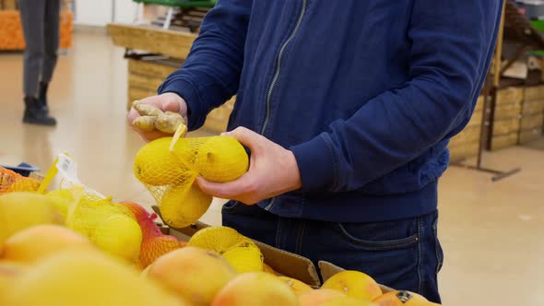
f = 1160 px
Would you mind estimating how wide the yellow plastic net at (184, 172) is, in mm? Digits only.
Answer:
139
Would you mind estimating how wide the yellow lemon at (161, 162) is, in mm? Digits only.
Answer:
62
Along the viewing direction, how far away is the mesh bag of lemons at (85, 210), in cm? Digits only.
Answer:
160.1
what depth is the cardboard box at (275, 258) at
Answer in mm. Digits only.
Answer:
1625
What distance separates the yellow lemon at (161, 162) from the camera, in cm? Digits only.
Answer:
154.5
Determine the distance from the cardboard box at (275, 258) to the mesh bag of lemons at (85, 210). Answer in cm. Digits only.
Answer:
27.1
